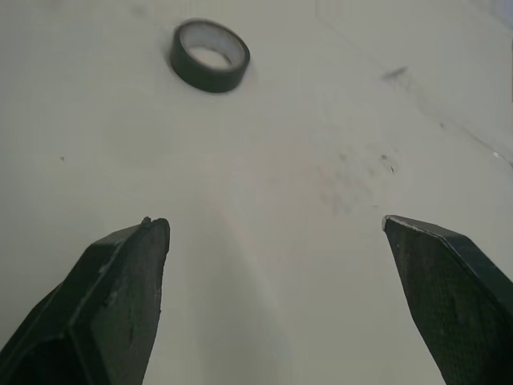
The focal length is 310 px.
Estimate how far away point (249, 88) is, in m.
0.206
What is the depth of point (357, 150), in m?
0.217
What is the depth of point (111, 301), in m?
0.059
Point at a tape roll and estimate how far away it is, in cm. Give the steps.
Position in the image: (193, 34)
Endpoints: (173, 42), (245, 70)
Span in the image = √((245 − 173)² + (70 − 42)²) = 77 px
True span ≈ 4.6 cm
Depth = focal length × true span / span in the image = 310 × 4.6 / 77 = 18.5 cm
